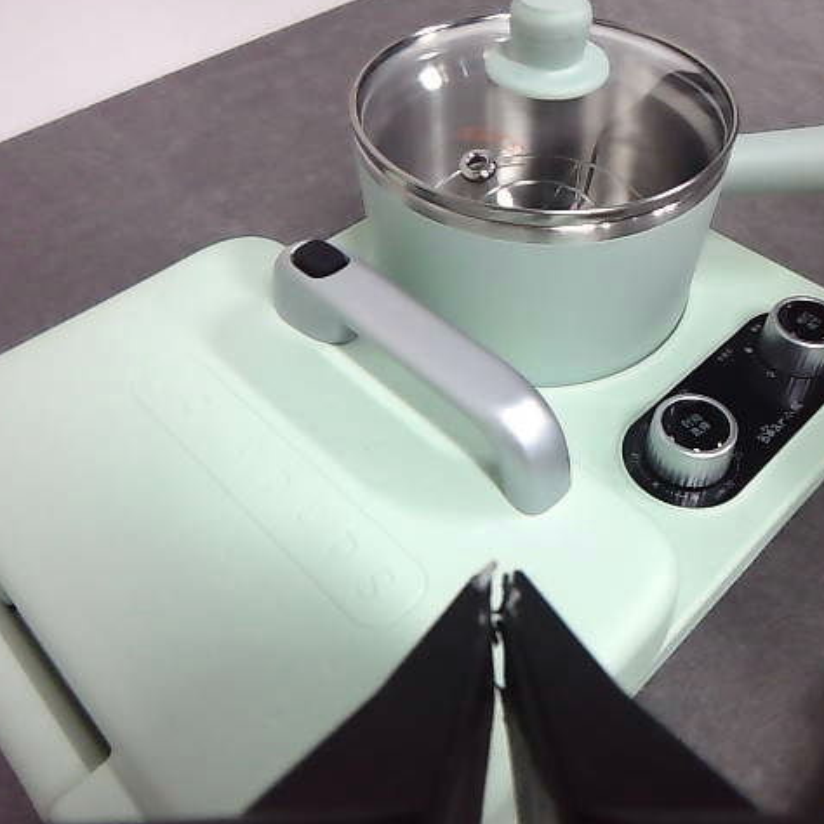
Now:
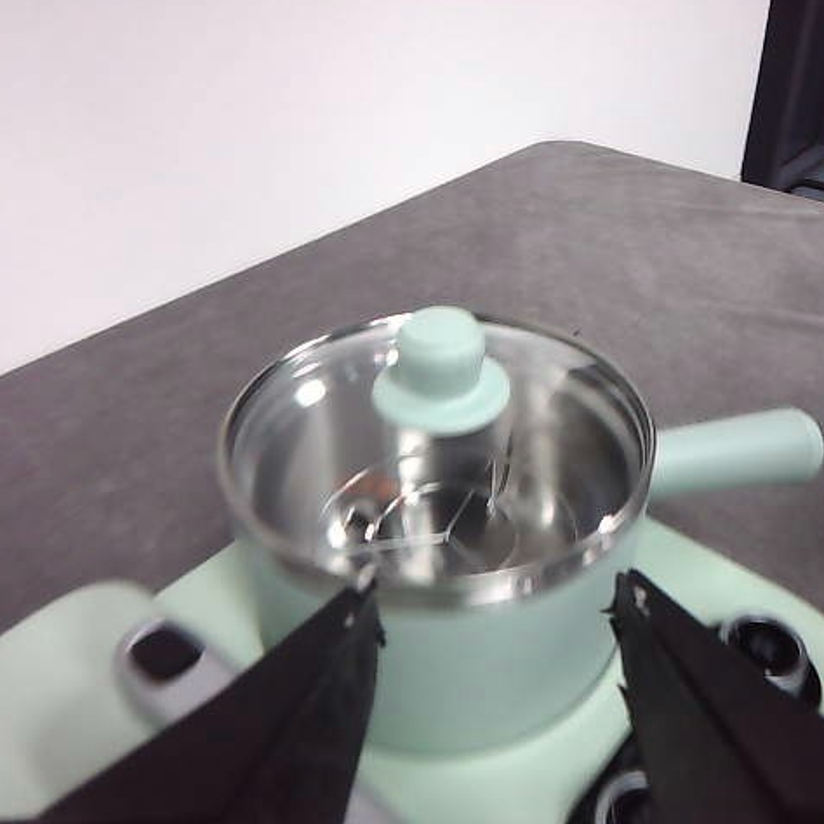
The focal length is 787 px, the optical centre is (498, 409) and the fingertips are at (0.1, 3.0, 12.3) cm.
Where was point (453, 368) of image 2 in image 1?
[563, 35]
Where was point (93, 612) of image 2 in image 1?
[242, 252]
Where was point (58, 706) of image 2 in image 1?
[226, 310]
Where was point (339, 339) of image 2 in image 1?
[457, 29]
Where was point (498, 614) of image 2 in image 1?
[583, 248]
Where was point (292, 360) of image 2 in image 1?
[418, 41]
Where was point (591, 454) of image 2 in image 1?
[672, 159]
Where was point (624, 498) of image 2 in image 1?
[702, 168]
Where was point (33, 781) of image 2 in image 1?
[213, 352]
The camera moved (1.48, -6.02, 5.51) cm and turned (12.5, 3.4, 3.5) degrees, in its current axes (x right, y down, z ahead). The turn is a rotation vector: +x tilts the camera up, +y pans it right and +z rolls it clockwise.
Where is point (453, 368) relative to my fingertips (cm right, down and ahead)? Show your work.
In image 1: (563, 35)
Lens distortion: small
Corrected for the turn = (563, 35) rotated by (-12.5, -3.4, -3.5) degrees = (497, 227)
Shift in y = 227 − 368 = -141 px
Pixels from centre = 227 − 409 = -182 px
Depth = (focal length × move down − pixels from centre × move ahead) ÷ shift = (787 × (-6.02) − (-182) × 5.51) ÷ (-141) = (-4737.74 − (-1002.82)) ÷ (-141) = -3734.92 ÷ (-141) = 26.5 cm
Right of the camera = (x − centre x) × depth ÷ focal length = (453 − 498) × 26.5 ÷ 787 = -1.5 cm
Down from the camera = (y − centre y) × depth ÷ focal length = (368 − 409) × 26.5 ÷ 787 = -1.4 cm
From the fingertips = (right, down, depth) − fingertips = (-1.5, -1.4, 26.5) − (0.1, 3.0, 12.3) = (-1.6, -4.4, 14.2) cm
Is that point where the fingertips would close? no
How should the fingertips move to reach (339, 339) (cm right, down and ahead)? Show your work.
In image 1: (457, 29)
Lens distortion: small
Corrected for the turn = (457, 29) rotated by (-12.5, -3.4, -3.5) degrees = (398, 226)
Shift in y = 226 − 339 = -113 px
Pixels from centre = 226 − 409 = -183 px
Depth = (focal length × move down − pixels from centre × move ahead) ÷ shift = (787 × (-6.02) − (-183) × 5.51) ÷ (-113) = (-4737.74 − (-1008.33)) ÷ (-113) = -3729.41 ÷ (-113) = 33.0 cm
Right of the camera = (x − centre x) × depth ÷ focal length = (339 − 498) × 33.0 ÷ 787 = -6.7 cm
Down from the camera = (y − centre y) × depth ÷ focal length = (339 − 409) × 33.0 ÷ 787 = -2.9 cm
From the fingertips = (right, down, depth) − fingertips = (-6.7, -2.9, 33.0) − (0.1, 3.0, 12.3) = (-6.8, -5.9, 20.7) cm
Is that point where the fingertips would close? no
